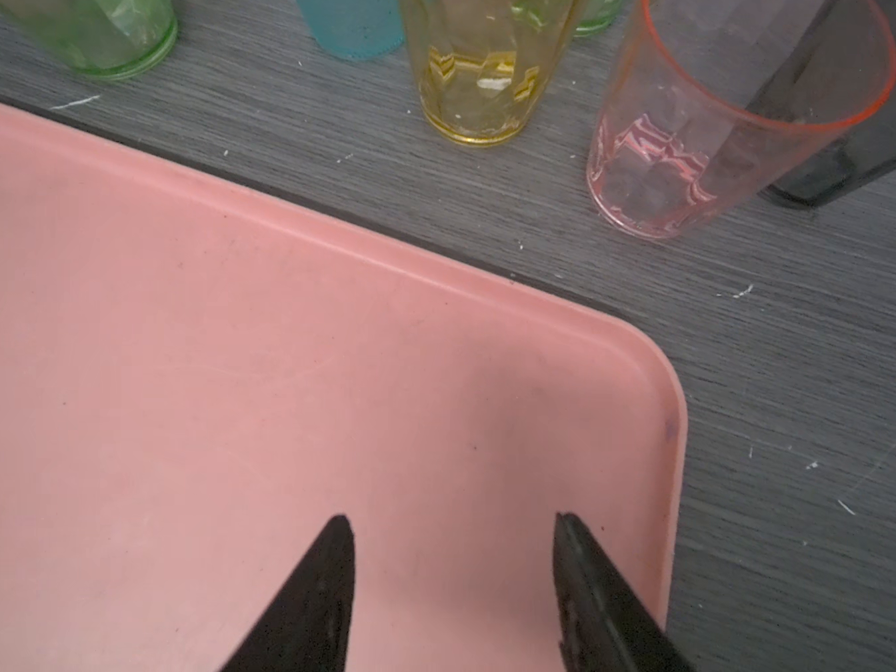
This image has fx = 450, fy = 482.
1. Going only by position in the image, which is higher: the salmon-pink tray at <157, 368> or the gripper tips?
the salmon-pink tray at <157, 368>
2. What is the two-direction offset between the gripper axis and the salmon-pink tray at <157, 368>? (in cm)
left by 12.1 cm, down by 2.5 cm
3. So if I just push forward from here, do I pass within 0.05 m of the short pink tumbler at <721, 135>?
no
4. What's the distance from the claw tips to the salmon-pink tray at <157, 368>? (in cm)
15.1 cm
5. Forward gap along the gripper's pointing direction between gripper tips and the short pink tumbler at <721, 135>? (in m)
0.082 m
